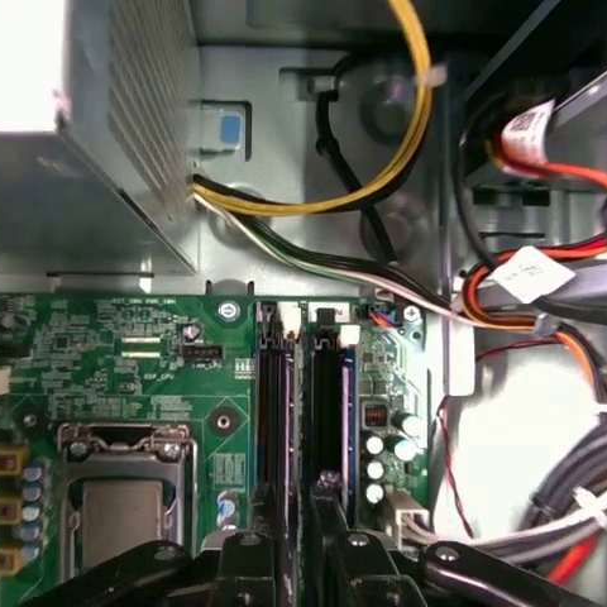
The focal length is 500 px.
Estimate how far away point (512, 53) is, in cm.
16.9
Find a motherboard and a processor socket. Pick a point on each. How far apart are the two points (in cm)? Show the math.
Motherboard: at (103, 367), depth ≈ 19.6 cm
Processor socket: at (120, 507), depth ≈ 18.8 cm
Offset across the image ≈ 5.3 cm
Depth offset = 19.6 − 18.8 = 0.8 cm
Distance = √(offset across the image² + depth offset²) = √(5.3² + 0.8²) = 5.4 cm
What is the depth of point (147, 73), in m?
0.105
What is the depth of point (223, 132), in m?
0.212
